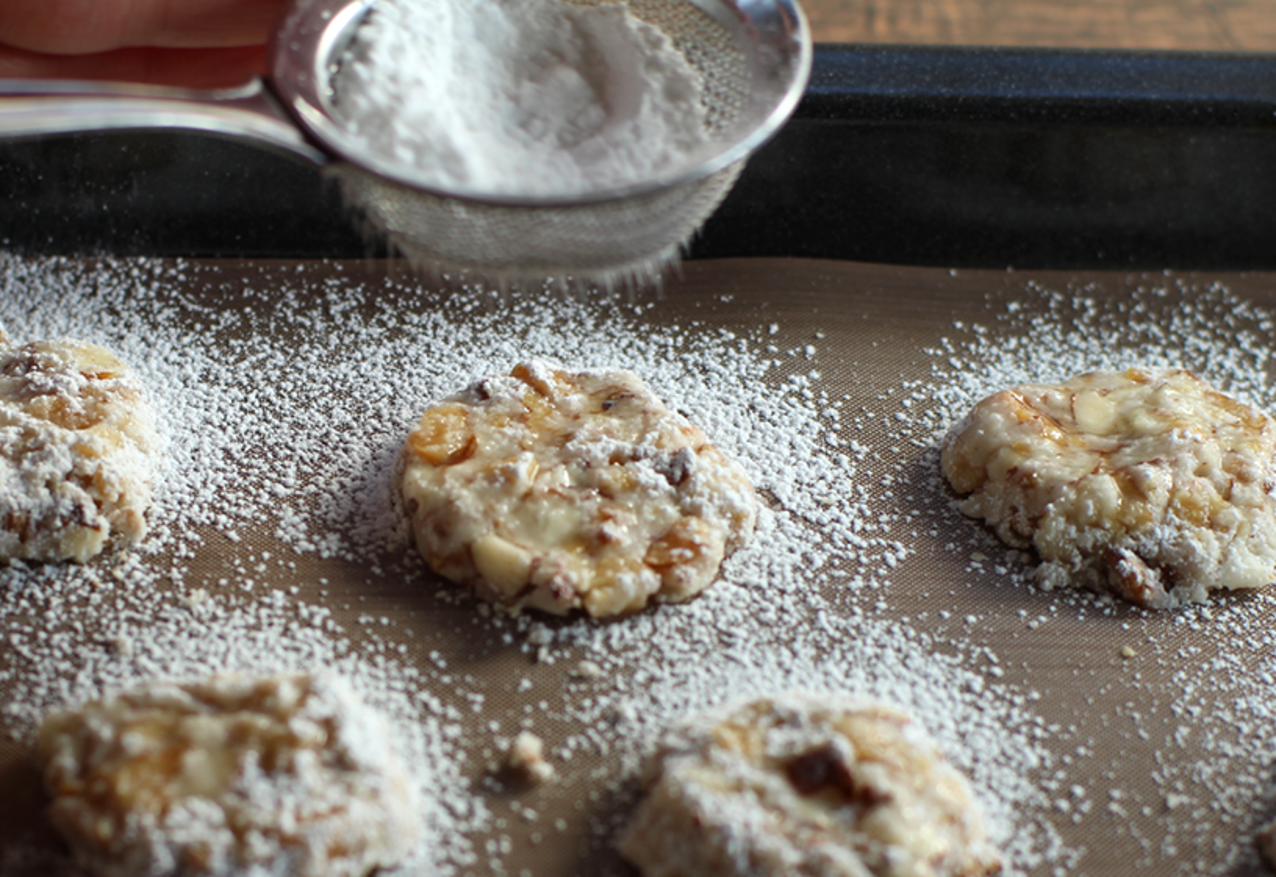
Q1. What is the longest dimension of the cookie at <571, 494>?
A1. In real life, the cookie at <571, 494> is about 56 mm long.

Q2. Depth estimate for the cookie at <571, 494>, please.
A2. The camera sees the cookie at <571, 494> at a depth of 298 mm.

